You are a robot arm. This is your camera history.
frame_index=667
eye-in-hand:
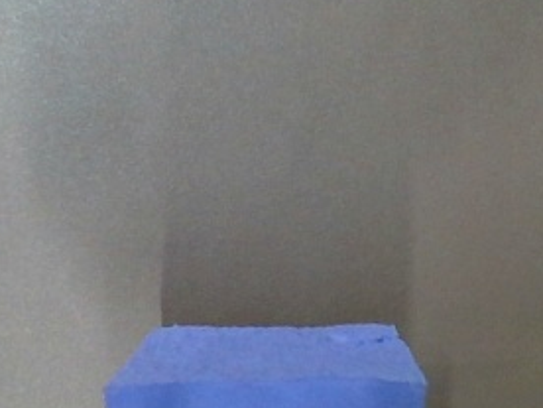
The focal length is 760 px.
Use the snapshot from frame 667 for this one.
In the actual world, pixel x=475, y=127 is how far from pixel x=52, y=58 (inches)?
4.5in

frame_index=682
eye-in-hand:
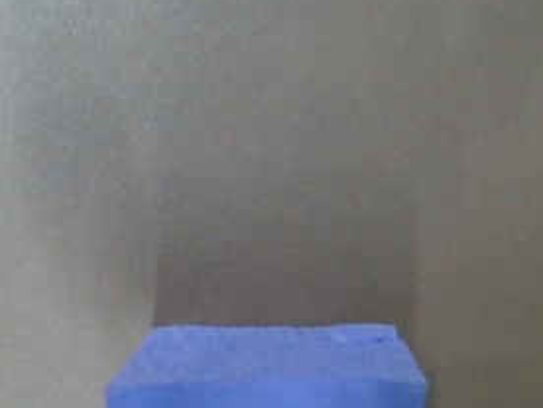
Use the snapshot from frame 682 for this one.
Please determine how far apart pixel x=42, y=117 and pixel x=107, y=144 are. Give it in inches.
0.7in

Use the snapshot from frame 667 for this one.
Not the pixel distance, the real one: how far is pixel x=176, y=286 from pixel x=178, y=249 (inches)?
0.4in

